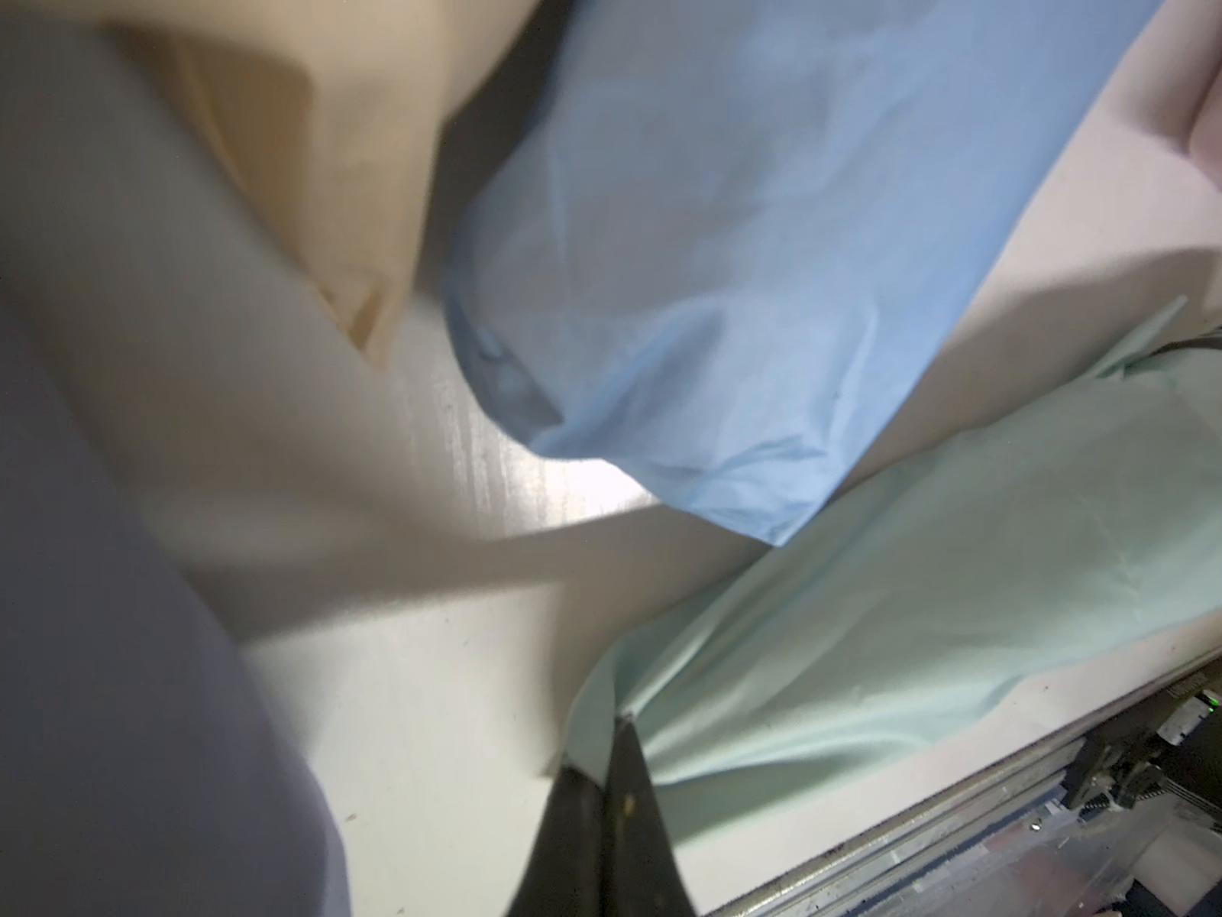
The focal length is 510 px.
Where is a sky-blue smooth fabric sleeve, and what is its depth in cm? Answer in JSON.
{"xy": [704, 238], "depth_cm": 5.0}
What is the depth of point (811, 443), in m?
0.073
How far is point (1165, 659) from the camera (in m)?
0.327
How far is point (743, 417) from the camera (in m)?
0.062
